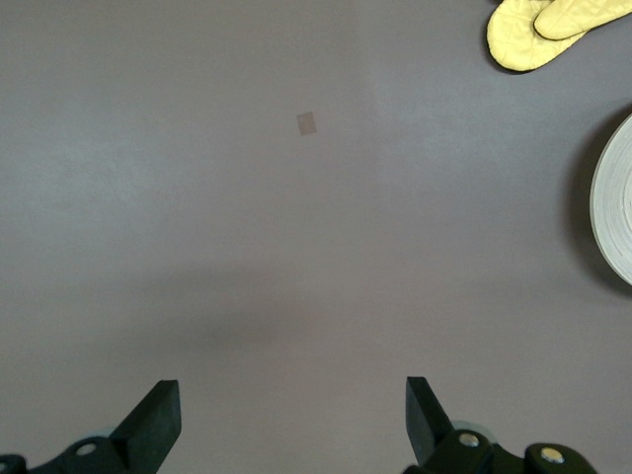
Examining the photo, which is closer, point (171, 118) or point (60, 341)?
point (171, 118)

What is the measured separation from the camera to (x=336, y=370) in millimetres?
591

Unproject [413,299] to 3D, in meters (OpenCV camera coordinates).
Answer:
(0.141, 0.087, 0.572)

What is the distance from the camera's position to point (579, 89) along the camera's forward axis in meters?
0.53

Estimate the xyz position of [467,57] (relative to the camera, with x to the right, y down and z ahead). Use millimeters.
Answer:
(206, -255, 527)

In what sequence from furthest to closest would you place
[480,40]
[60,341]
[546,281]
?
[60,341], [546,281], [480,40]

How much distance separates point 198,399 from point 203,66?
0.51 metres

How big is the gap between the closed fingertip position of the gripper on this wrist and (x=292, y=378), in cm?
45.8

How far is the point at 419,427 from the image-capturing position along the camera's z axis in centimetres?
12.9

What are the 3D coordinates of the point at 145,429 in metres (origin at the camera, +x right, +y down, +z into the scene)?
(-0.055, 0.060, 0.121)

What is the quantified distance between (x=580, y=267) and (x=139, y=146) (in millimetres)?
671

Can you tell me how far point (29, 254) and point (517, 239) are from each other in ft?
2.42

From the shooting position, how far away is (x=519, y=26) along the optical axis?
0.51 meters

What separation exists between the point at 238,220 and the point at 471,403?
1.492 ft

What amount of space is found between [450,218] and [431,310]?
0.459ft

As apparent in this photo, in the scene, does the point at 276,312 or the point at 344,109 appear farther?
the point at 276,312

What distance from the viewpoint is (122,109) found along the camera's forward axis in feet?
1.81

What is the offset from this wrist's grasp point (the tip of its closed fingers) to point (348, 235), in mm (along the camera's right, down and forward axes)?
(53, -71, 399)

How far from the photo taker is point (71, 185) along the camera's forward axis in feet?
1.87

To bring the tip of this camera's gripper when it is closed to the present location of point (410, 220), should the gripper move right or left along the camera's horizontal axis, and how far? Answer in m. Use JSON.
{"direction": "right", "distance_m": 0.143}

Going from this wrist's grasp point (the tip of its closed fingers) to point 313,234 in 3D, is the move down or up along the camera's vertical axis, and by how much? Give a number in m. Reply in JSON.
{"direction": "up", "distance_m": 0.072}

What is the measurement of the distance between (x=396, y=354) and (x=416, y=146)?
310mm

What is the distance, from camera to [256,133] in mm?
550

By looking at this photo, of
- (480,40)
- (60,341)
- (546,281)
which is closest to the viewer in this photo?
(480,40)

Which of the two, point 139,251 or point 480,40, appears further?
point 139,251

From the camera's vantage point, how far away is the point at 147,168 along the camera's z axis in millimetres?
562

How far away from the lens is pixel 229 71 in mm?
541
